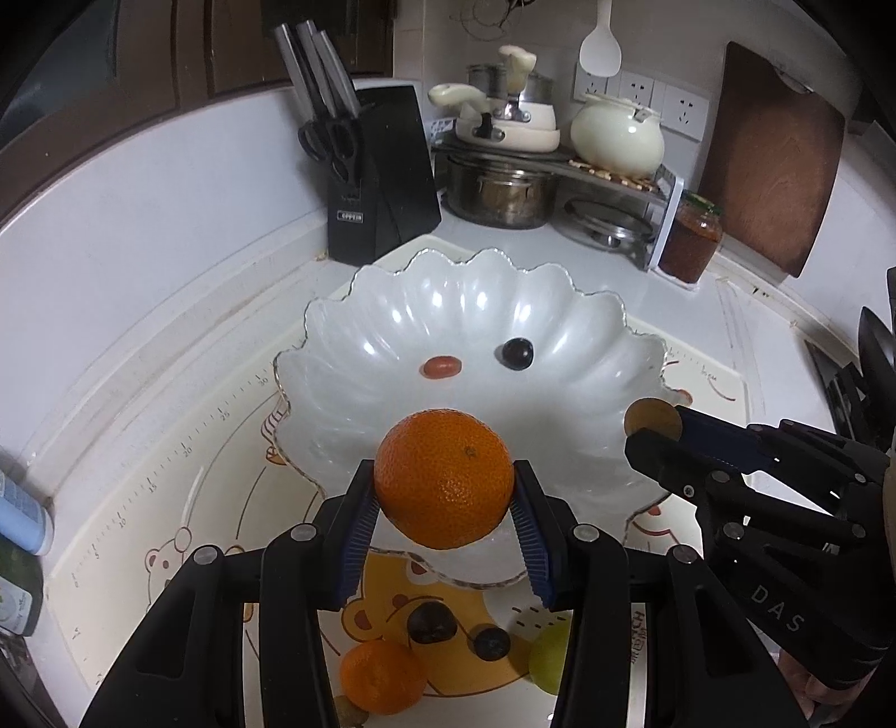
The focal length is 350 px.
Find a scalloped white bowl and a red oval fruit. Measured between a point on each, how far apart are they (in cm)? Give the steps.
Scalloped white bowl: pixel (583, 336), depth ~ 29.4 cm
Red oval fruit: pixel (441, 367), depth ~ 27.8 cm
Difference in the image plane ~ 13.2 cm
Depth difference = 29.4 - 27.8 = 1.6 cm
Straight-line distance = sqrt(difference in the image plane**2 + depth difference**2) = sqrt(13.2**2 + 1.6**2) = 13.3 cm
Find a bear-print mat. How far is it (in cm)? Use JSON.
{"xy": [168, 493], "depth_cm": 20.5}
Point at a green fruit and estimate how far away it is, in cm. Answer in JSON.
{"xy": [547, 656], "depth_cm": 12.8}
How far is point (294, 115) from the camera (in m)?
0.300
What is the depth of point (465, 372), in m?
0.292
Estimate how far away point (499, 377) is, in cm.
29.1
